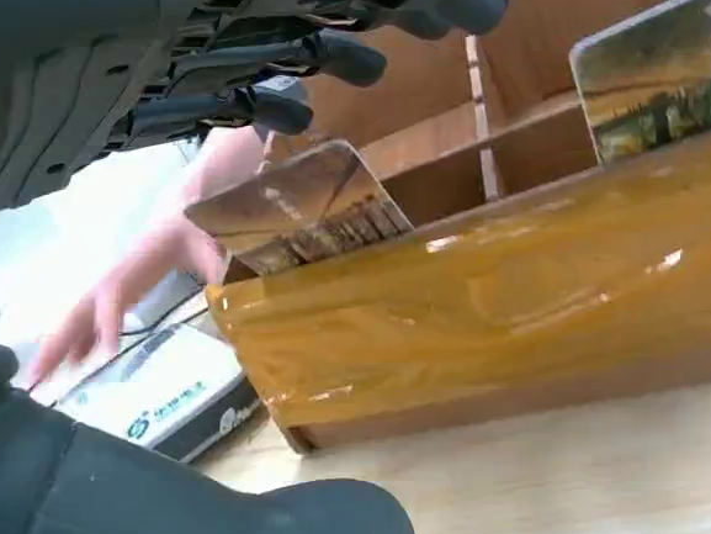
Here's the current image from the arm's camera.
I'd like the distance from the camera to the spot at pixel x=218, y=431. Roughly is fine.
around 23cm
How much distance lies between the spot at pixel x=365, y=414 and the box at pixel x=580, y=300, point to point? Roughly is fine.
around 8cm
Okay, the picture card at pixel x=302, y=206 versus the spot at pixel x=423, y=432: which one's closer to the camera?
the picture card at pixel x=302, y=206
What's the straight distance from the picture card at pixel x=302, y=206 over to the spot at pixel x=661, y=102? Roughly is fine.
around 9cm
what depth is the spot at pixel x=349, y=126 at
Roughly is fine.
around 27cm
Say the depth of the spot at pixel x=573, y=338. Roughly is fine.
around 15cm
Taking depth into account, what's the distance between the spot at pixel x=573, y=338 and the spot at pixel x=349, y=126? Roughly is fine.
around 17cm
